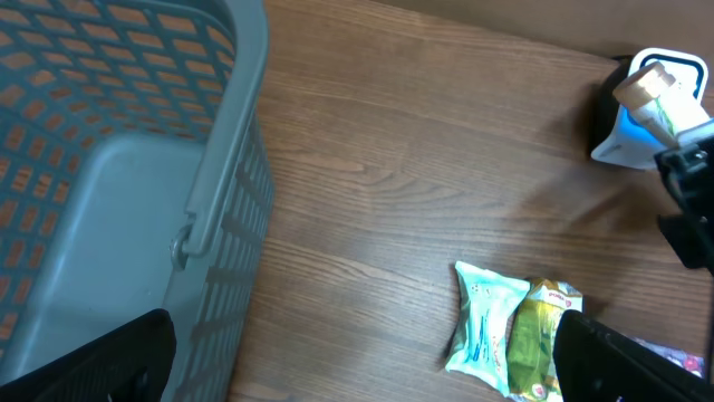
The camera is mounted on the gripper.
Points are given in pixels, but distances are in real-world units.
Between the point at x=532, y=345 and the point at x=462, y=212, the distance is 16.9 cm.
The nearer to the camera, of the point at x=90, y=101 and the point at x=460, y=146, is the point at x=90, y=101.
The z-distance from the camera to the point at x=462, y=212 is 46.4 cm.
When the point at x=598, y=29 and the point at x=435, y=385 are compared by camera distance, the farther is the point at x=598, y=29.
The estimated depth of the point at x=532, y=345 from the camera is 38.7 cm.
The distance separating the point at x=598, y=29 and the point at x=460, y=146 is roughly 24.9 cm.
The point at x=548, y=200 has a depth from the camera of 47.0 cm.
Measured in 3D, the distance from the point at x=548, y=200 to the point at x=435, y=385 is 27.1 cm.
